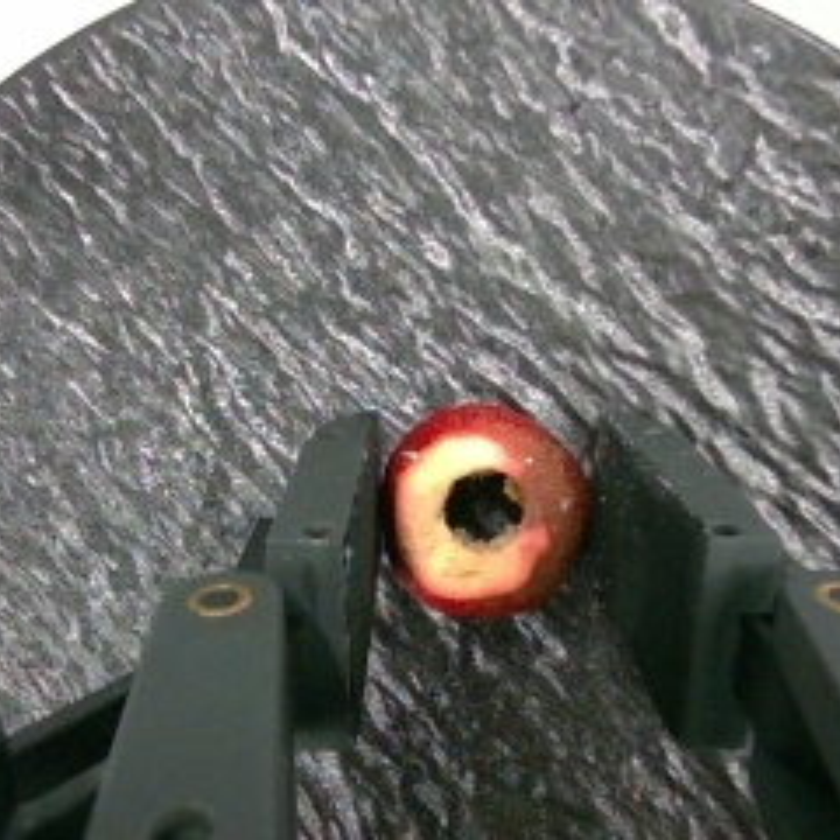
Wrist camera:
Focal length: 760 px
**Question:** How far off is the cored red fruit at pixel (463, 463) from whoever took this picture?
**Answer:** Its depth is about 3 in.

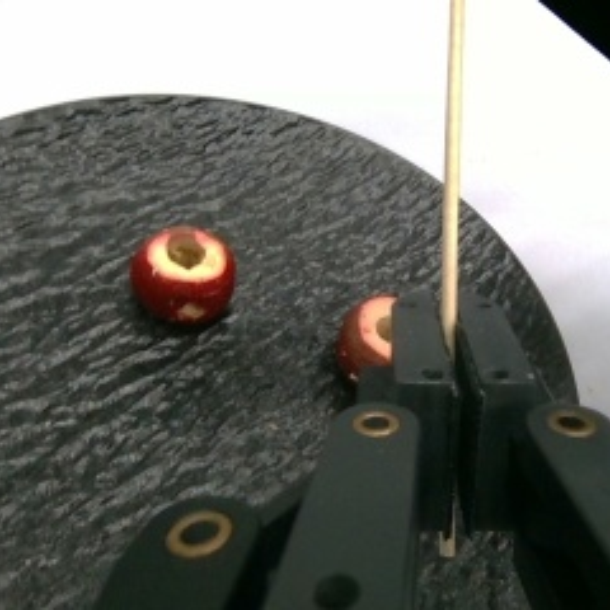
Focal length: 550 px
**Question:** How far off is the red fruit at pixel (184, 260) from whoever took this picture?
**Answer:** Its depth is about 6 in.

